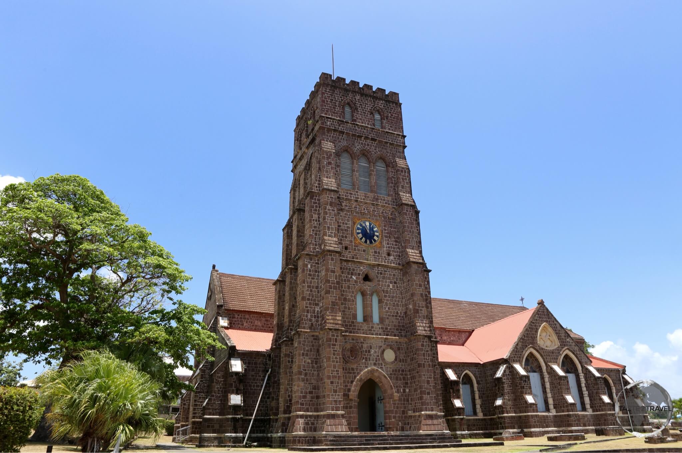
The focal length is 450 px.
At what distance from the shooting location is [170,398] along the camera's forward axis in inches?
950

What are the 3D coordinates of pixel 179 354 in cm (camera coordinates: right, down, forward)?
(-828, 657, 2323)

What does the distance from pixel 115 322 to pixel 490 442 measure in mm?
20878

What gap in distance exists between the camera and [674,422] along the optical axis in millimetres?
28484

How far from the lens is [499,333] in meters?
35.0

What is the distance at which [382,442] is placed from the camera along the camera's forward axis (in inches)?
869

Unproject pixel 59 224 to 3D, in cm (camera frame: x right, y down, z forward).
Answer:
(-1398, -11, 2250)

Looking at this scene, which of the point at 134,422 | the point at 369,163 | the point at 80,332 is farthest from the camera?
the point at 369,163

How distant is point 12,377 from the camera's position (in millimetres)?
46500

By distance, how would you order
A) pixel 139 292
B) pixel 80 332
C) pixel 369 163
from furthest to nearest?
pixel 369 163 > pixel 139 292 > pixel 80 332

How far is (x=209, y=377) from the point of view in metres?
28.4

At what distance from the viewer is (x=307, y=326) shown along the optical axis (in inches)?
975

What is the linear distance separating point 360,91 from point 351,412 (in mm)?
21219

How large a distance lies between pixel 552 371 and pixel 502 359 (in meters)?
3.98

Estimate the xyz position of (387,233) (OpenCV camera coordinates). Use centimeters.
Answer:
(299, 44, 2891)

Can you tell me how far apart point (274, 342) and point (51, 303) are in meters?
12.2

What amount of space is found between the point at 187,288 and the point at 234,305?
778 cm

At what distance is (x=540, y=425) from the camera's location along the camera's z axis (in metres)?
28.6

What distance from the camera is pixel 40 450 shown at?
16.4 meters

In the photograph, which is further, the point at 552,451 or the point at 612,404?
the point at 612,404

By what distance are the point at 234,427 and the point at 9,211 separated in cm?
1563

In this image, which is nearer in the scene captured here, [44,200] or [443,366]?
[44,200]
